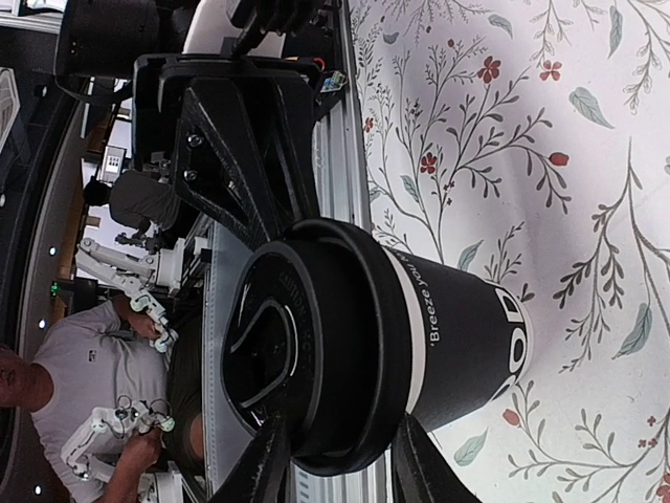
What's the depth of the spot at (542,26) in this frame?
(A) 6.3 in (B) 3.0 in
(A) 6.3 in

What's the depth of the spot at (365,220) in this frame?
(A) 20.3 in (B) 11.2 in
(B) 11.2 in

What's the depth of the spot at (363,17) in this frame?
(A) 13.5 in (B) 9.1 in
(A) 13.5 in

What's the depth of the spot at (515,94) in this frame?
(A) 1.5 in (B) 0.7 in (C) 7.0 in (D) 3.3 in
(C) 7.0 in

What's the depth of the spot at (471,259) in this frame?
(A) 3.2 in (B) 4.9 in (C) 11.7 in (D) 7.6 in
(D) 7.6 in

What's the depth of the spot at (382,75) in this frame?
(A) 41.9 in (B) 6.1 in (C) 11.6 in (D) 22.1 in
(C) 11.6 in

